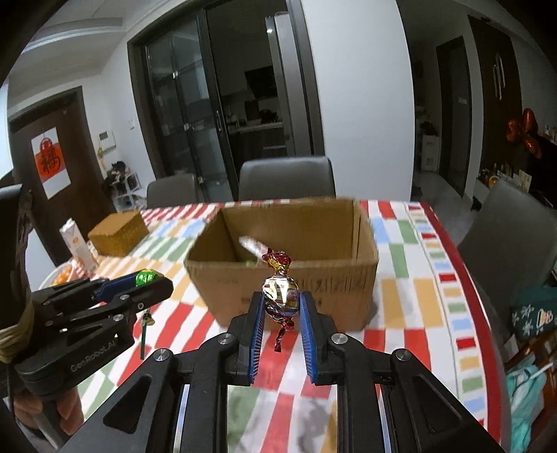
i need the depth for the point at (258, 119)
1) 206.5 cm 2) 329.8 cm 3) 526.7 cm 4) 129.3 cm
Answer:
2
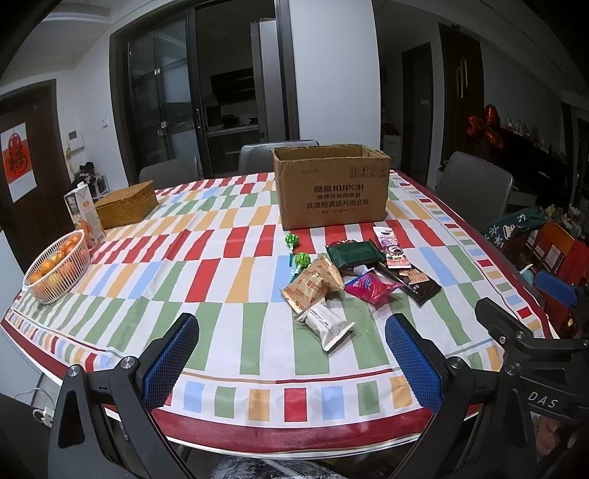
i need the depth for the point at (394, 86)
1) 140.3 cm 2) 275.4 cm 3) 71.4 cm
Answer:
2
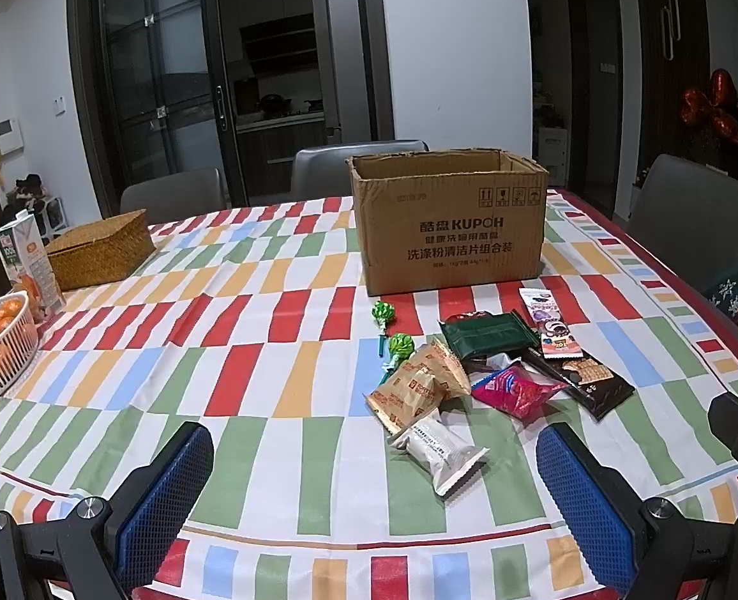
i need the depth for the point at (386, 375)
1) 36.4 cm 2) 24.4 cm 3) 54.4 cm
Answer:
1
